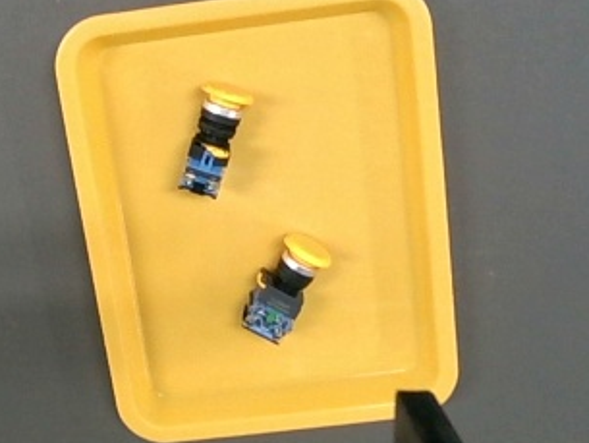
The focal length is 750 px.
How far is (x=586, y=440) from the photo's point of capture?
653 mm

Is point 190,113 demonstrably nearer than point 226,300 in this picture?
Yes

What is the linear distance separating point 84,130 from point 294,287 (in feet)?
0.631

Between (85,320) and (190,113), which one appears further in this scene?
(85,320)

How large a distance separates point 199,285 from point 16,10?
0.251 meters

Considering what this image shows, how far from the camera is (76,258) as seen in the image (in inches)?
22.80

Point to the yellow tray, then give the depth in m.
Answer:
(379, 115), 0.559 m

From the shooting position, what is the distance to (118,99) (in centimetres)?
54.0

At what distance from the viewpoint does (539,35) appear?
552 mm

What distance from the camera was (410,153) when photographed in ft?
1.847

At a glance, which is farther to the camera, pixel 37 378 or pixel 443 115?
pixel 37 378

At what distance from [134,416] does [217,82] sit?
0.880 ft

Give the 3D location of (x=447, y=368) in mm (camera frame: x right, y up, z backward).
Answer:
(114, -111, -599)

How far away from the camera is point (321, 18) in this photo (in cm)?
53.4

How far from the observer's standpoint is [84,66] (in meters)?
0.512

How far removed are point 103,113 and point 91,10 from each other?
76 millimetres

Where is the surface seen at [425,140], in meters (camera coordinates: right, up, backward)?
(0.092, 0.059, -0.544)

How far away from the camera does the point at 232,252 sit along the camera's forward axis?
22.96 inches
